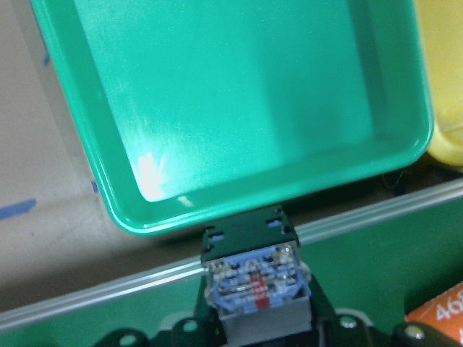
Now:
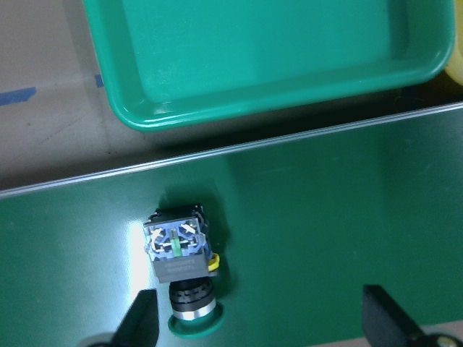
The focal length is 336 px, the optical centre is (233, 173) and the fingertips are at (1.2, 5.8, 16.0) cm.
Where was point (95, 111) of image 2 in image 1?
[95, 216]
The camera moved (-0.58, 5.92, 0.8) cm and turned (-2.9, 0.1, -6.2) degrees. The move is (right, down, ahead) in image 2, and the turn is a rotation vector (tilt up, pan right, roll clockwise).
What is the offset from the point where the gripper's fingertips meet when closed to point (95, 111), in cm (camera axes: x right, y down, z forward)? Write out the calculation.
Match in image 1: (95, 216)
Lens distortion: small
With the camera's turn undone = (95, 216) rotated by (2.9, -0.1, 6.2) degrees = (92, 184)
Disparity in y = 184 - 111 = 73 px
Pixels from centre = 184 - 173 = 11 px
Depth = (focal length * move down - pixels from centre * move ahead) / disparity = (336 * 5.92 - 11 * 0.8) / 73 = (1989.12 - 8.8) / 73 = 1980.32 / 73 = 27.1 cm
Right of the camera = (x - centre x) * depth / focal length = (95 - 233) * 27.1 / 336 = -11.1 cm
Down from the camera = (y - centre y) * depth / focal length = (111 - 173) * 27.1 / 336 = -5.0 cm
Offset = (right, down, depth) - fingertips = (-11.1, -5.0, 27.1) - (1.2, 5.8, 16.0) = (-12.3, -10.8, 11.1) cm
If I closed now, would that point be between the fingertips? no
